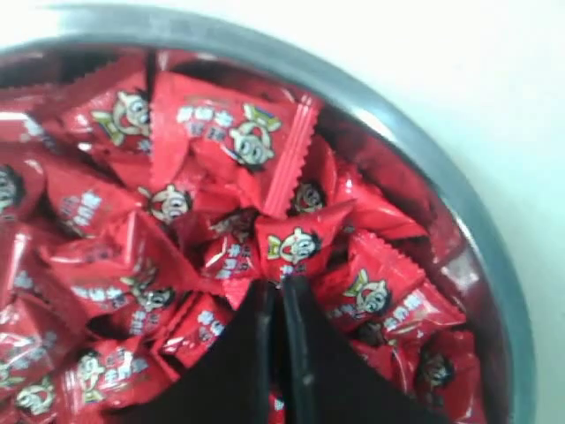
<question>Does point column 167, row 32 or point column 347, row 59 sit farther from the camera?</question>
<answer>point column 347, row 59</answer>
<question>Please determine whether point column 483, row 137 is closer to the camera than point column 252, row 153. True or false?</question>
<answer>false</answer>
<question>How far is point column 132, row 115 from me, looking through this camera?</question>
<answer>approx. 11.6 centimetres</answer>
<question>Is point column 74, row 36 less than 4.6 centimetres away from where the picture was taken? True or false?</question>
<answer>false</answer>
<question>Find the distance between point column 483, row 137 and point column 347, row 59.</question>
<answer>approx. 5.5 centimetres</answer>
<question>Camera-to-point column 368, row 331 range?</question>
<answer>approx. 14.6 centimetres</answer>
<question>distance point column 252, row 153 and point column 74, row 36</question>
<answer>approx. 4.8 centimetres</answer>
